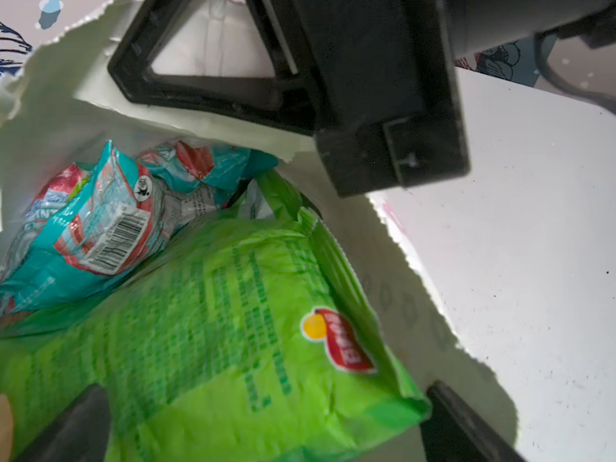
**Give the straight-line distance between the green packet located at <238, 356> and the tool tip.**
The gap is 1.1 cm.

